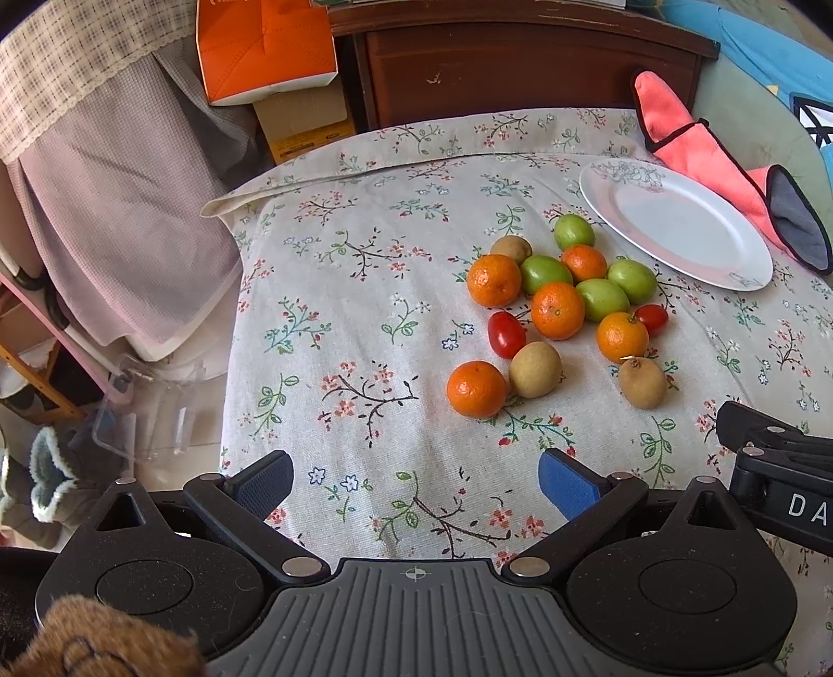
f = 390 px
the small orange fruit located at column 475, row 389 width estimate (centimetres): 3.0
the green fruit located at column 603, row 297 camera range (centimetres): 21.2
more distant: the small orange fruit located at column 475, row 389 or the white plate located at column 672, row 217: white plate
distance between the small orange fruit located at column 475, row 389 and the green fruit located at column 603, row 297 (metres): 0.102
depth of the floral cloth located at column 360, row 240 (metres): 0.292
